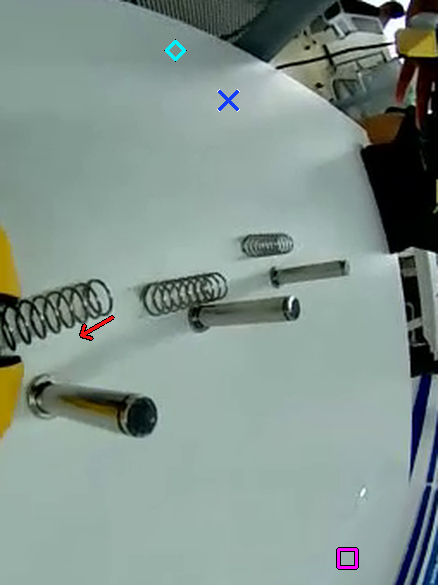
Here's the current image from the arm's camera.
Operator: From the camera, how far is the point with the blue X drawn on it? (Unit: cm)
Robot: 26.0
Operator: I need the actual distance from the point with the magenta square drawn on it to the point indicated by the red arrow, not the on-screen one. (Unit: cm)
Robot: 52.9
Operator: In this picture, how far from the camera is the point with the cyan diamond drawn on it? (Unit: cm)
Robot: 21.4
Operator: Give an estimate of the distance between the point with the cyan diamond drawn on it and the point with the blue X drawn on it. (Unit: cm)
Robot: 6.1
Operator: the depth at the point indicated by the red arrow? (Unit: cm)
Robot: 13.9
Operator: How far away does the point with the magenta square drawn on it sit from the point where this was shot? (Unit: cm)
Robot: 41.3
